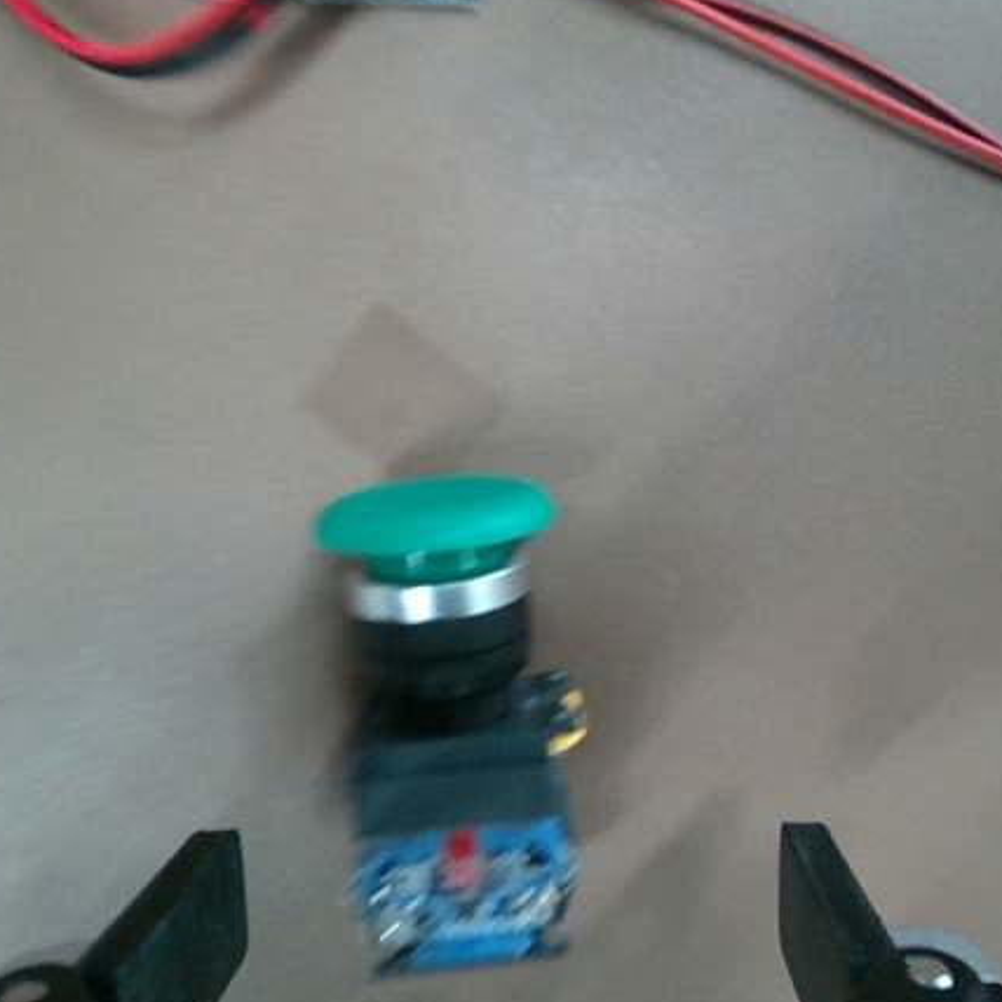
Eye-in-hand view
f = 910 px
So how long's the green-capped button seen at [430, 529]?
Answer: 3.5 cm
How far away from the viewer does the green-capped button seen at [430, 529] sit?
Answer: 13.8 cm
